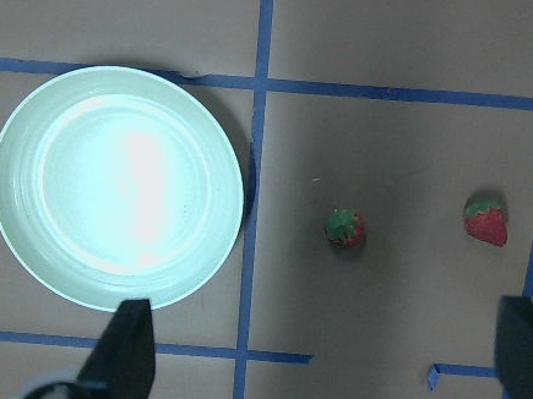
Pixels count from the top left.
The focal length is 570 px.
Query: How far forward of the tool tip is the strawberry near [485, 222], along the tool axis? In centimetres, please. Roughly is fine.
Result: 28 centimetres
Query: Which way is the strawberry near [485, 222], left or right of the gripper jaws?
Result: right
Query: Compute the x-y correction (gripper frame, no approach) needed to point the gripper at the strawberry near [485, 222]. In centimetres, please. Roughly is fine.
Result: right: 14 centimetres, down: 5 centimetres
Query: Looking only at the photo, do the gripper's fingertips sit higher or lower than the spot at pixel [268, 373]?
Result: higher
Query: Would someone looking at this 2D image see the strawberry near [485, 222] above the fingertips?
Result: yes
